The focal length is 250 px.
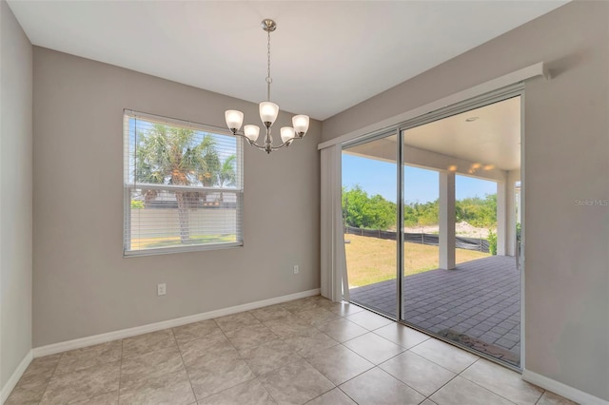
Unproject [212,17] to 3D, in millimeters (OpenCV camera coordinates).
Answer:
(-703, -1417, 1925)

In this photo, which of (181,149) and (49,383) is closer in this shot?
(49,383)

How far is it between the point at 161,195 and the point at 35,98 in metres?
1.29

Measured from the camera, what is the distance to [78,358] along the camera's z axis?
221 cm

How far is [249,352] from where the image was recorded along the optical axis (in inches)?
91.8

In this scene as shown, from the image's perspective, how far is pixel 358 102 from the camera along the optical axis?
3.40m

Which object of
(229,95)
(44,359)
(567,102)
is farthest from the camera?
(229,95)

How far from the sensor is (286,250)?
3.68m

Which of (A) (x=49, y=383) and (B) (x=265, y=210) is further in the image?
(B) (x=265, y=210)

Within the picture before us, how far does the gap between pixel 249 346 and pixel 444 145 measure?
289cm

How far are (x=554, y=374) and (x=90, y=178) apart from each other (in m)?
4.21

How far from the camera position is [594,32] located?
5.56ft

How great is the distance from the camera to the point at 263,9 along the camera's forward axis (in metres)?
1.84

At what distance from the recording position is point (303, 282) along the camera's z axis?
3.83 meters

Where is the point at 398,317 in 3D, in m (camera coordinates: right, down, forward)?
(1.11, 1.36, 2.97)

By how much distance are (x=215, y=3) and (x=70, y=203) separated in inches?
86.4

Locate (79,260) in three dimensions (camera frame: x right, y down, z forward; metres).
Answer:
(-2.14, 0.55, 2.39)

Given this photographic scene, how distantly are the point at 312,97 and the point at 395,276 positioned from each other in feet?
8.12

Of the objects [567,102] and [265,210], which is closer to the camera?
[567,102]

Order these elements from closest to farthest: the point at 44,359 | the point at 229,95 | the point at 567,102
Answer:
the point at 567,102
the point at 44,359
the point at 229,95

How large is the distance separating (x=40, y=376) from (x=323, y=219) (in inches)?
127

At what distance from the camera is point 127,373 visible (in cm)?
204

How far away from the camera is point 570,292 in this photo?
1.77m
